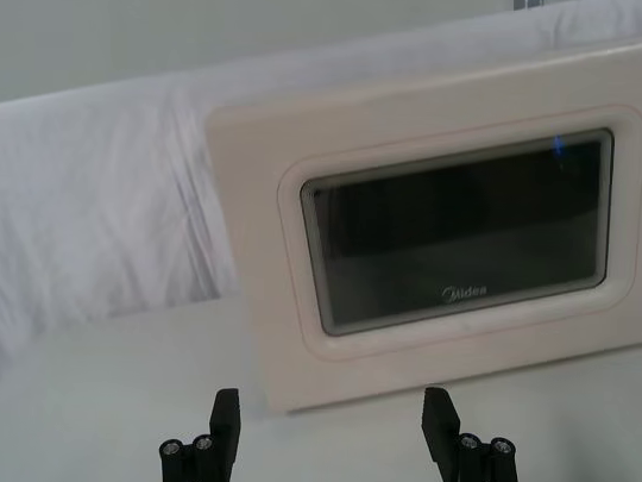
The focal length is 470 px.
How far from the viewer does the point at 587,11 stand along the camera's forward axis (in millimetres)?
645

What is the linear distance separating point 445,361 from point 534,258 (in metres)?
0.106

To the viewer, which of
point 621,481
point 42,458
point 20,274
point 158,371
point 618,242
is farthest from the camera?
point 20,274

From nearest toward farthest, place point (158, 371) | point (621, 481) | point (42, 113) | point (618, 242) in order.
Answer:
point (621, 481)
point (618, 242)
point (158, 371)
point (42, 113)

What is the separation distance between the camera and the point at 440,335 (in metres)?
0.371

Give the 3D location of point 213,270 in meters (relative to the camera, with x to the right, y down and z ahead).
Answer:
(-0.161, 0.044, 0.697)

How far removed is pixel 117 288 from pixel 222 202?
0.458 metres

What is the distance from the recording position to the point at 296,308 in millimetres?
348

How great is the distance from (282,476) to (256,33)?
0.751 metres

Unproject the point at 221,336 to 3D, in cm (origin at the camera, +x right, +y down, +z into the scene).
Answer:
(-11.6, 11.2, 54.8)

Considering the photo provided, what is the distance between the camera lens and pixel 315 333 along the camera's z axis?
358mm

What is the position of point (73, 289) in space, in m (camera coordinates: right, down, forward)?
(-0.369, 0.073, 0.685)

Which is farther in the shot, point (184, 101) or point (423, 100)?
point (184, 101)

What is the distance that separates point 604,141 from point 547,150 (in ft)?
0.136

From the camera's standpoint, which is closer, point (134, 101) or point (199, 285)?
point (134, 101)

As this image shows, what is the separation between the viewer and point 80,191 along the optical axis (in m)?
0.643

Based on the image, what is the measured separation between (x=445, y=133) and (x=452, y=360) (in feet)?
0.591

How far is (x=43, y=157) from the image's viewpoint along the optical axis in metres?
0.626

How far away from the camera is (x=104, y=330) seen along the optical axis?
23.81 inches

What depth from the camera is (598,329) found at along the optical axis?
38.8 centimetres

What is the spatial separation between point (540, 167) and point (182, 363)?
15.57 inches

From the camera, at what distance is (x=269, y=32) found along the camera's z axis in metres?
0.849

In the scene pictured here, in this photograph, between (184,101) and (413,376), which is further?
(184,101)
